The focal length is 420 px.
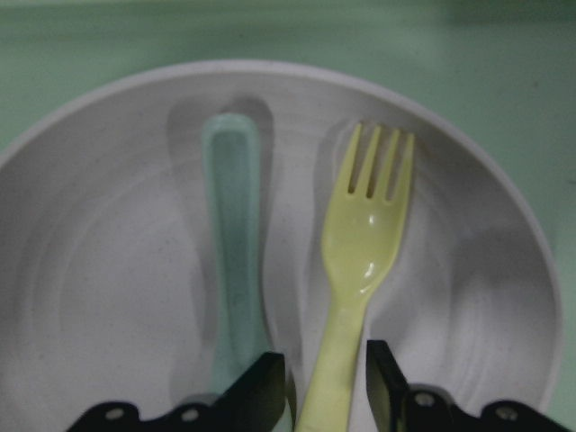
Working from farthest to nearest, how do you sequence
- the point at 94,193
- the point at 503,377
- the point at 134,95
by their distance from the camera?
the point at 503,377 > the point at 94,193 > the point at 134,95

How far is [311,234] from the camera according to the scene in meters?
0.142

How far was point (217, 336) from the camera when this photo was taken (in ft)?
0.504

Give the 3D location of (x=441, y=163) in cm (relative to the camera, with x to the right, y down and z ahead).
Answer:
(4.5, -1.6, 12.3)

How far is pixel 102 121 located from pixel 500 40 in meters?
0.120

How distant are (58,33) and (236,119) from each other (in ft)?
0.190

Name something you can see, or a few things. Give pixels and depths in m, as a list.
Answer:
- spoon (236, 225): 0.138 m
- fork (369, 225): 0.135 m

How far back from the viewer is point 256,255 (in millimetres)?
143

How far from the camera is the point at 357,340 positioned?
15.2 cm

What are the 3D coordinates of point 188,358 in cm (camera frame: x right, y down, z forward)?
(-3.8, 5.3, 15.6)

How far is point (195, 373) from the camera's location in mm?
159

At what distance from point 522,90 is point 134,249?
0.450 feet

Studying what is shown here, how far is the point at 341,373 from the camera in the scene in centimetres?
15.4

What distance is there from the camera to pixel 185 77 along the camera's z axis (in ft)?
0.349

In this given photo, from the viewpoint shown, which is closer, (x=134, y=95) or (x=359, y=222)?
(x=134, y=95)

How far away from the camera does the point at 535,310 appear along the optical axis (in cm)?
13.4

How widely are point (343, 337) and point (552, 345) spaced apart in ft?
0.222
